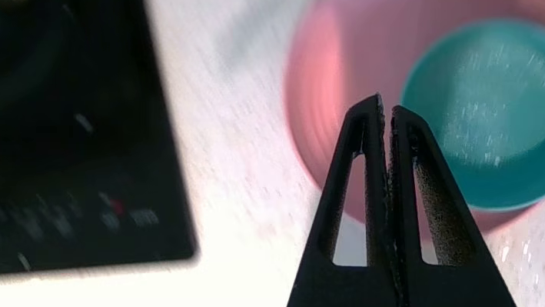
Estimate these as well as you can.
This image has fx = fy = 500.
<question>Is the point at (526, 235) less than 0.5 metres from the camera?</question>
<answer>Yes.</answer>
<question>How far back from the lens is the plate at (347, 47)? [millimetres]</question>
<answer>Somewhere near 338 millimetres.</answer>
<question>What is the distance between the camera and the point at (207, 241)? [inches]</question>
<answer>Depth: 16.2 inches.</answer>
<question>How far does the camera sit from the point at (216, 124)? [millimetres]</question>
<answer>About 388 millimetres from the camera.</answer>
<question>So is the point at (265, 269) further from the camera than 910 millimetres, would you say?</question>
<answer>No.</answer>
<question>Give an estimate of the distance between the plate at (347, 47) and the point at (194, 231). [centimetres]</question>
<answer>Somewhere around 19.0 centimetres.</answer>
